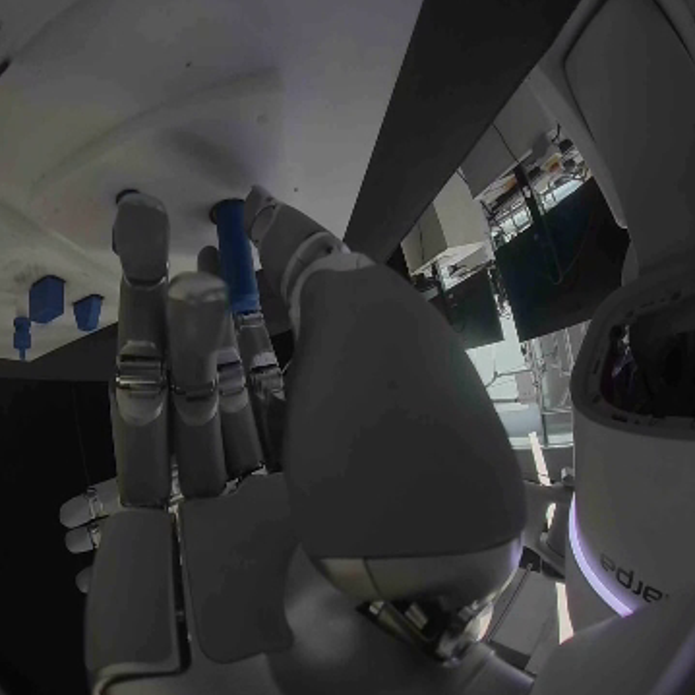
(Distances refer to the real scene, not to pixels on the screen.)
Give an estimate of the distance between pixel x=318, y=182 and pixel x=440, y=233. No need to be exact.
144 cm
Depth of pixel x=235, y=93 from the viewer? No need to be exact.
6 cm
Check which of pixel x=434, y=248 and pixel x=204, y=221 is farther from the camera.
pixel x=434, y=248
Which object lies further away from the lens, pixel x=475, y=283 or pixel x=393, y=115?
pixel x=475, y=283
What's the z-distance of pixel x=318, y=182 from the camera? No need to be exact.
14 cm
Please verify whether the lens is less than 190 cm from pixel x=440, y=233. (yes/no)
yes
